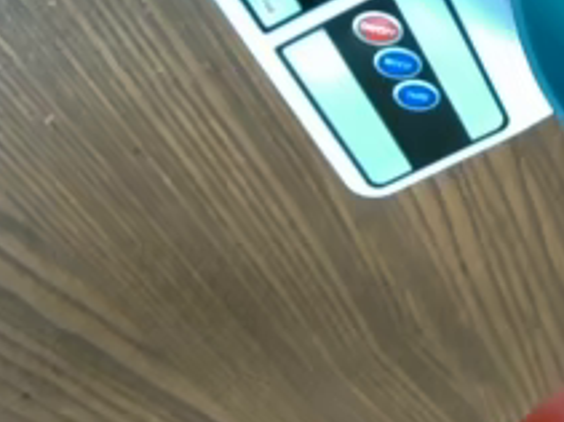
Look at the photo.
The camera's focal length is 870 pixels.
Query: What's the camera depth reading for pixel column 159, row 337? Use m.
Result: ~0.36 metres
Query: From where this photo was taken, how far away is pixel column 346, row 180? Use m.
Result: ~0.31 metres
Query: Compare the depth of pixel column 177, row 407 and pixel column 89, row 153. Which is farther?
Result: Pixel column 177, row 407
